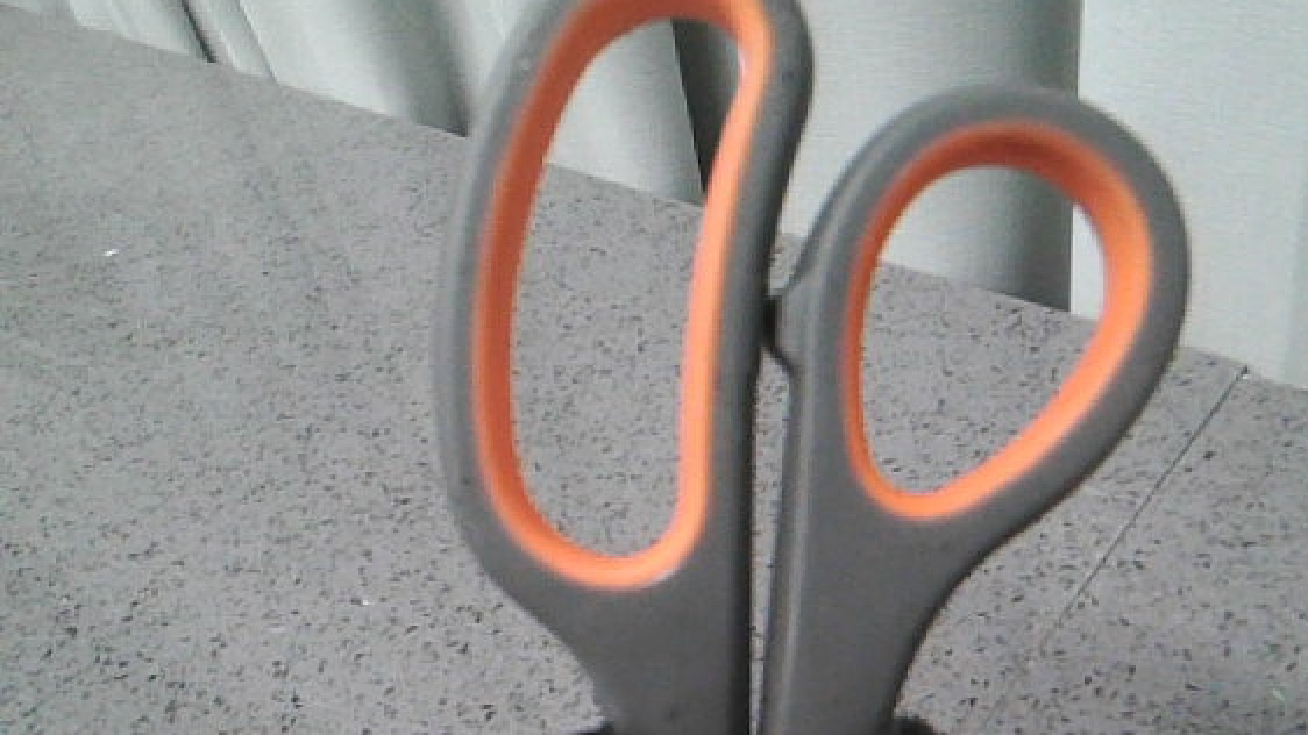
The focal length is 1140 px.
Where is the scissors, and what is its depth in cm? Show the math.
Position in the image: (871, 550)
Edges: (438, 338), (981, 558)
Size in pixels = √((981 − 438)² + (558 − 338)²) = 586 px
Physical size ≈ 5.8 cm
Distance from the camera = focal length × physical size / size in pixels = 1140 × 5.8 / 586 = 11.3 cm
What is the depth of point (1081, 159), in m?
0.101
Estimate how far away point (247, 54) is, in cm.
58.6
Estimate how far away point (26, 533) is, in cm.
34.2
